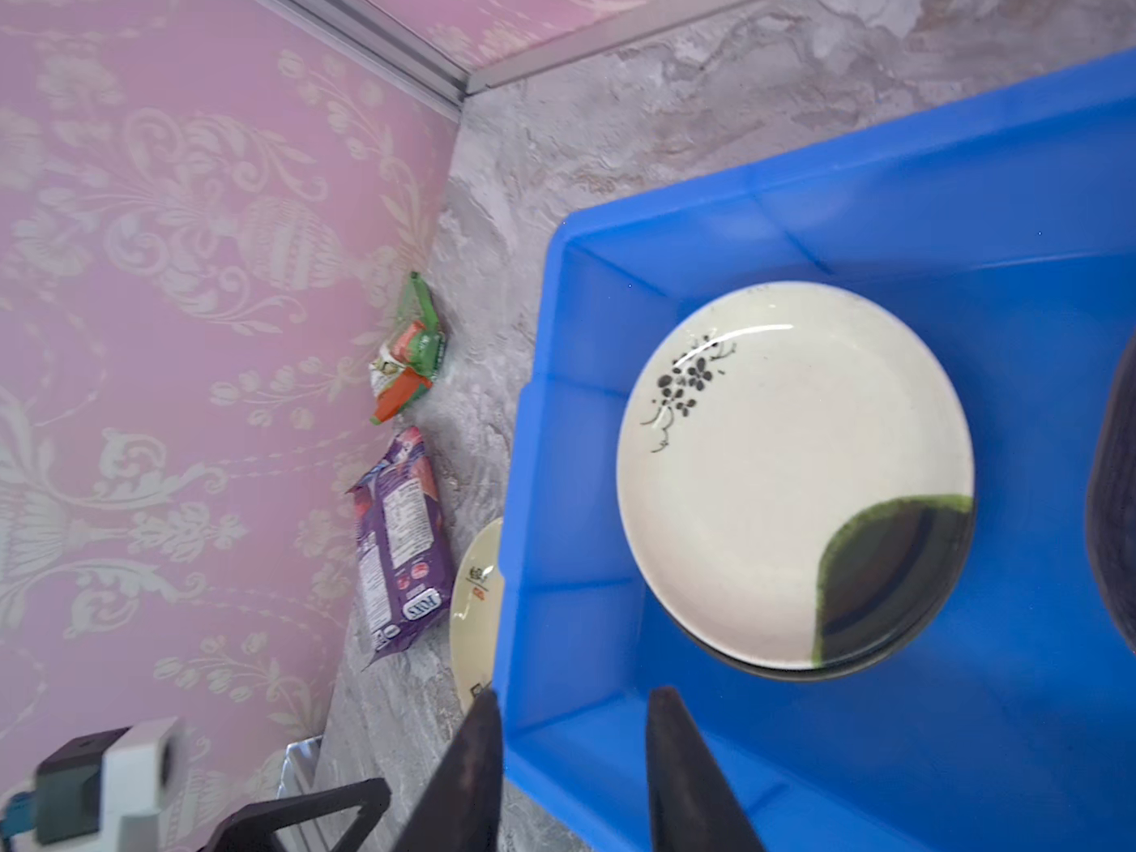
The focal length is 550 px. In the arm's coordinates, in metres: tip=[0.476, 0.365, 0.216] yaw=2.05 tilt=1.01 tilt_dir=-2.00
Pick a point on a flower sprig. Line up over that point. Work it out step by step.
Flower sprig: pixel (687, 378)
Going straight down, the gripper lands at: (862, 636)
Offset right in the picture ≈ -0.068 m
Offset up in the picture ≈ 0.111 m
Picture right, in the arm's axes = (cos(yaw), sin(yaw)) = (cos(2.05), sin(2.05)) = (-0.461, 0.887)
Picture up, in the arm's axes = (-sin(yaw), cos(yaw)) = (-0.887, -0.461)
Move = offset right * picture right + offset up * picture up = -0.068 * (-0.461, 0.887) + 0.111 * (-0.887, -0.461) = (-0.067, -0.111) m
Goal = tip + move = (0.476, 0.365) + (-0.067, -0.111) = (0.409, 0.254) m
Distance to move = sqrt((-0.067)^2 + (-0.111)^2) = 0.130 m
Already lined up (within 0.02 m)? 0.130 >= 0.02, so no
